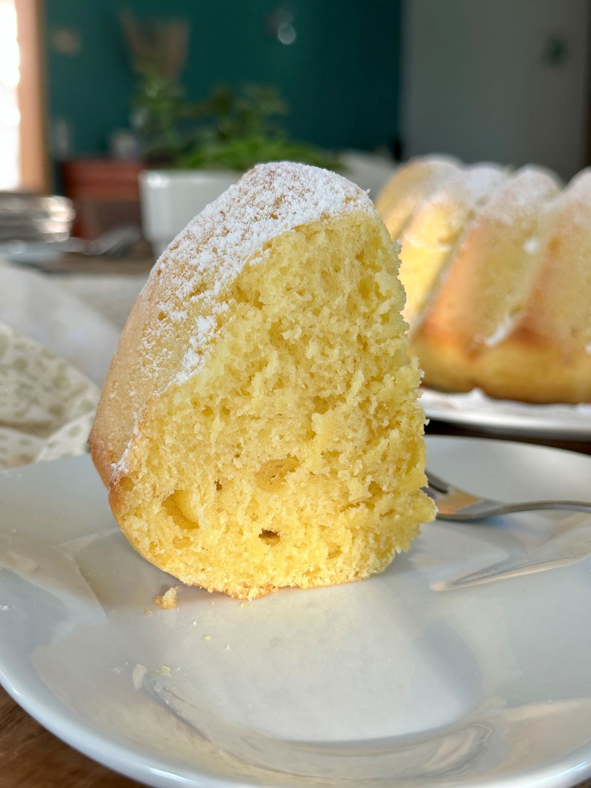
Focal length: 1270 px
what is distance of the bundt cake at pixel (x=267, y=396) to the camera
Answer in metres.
Its depth is about 0.260m.
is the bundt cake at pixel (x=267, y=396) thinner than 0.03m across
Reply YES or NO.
NO
